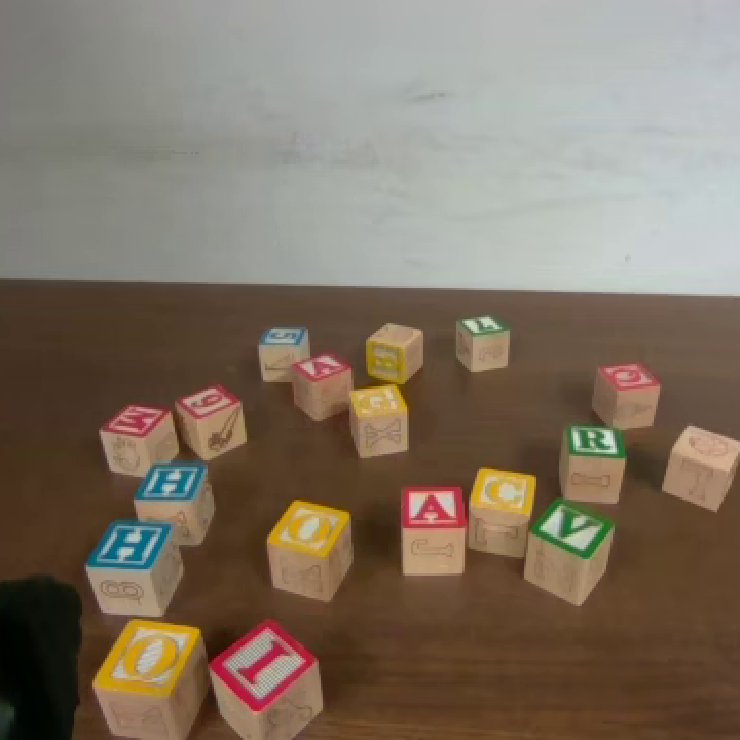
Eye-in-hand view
1. Lining up with the block at <151, 679> — what's the left/right and up/down move for the gripper? Give it in millimeters. Count right and down as positive.
[-91, 133]
2. Should you shift left or right to be lined up with the cube at <132, 566>?
left
3. Need depth of the cube at <132, 566> from the camera. Give it in millimeters.
286
4. Depth estimate for the block at <151, 679>, please. Give it in millimeters.
239
